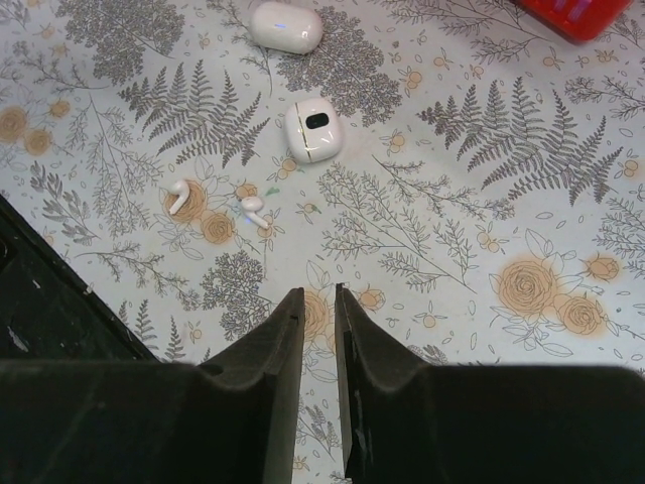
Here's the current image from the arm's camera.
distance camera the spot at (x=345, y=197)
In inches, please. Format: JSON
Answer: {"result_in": 13.0}
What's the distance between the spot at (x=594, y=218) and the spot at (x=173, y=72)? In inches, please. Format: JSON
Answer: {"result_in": 15.2}
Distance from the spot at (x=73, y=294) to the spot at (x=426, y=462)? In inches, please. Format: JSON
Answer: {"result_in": 15.7}
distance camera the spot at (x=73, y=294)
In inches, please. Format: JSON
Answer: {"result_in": 13.9}
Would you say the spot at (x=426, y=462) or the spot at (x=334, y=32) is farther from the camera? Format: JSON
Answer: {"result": "spot at (x=334, y=32)"}
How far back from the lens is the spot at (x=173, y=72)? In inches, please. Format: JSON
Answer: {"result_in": 14.9}
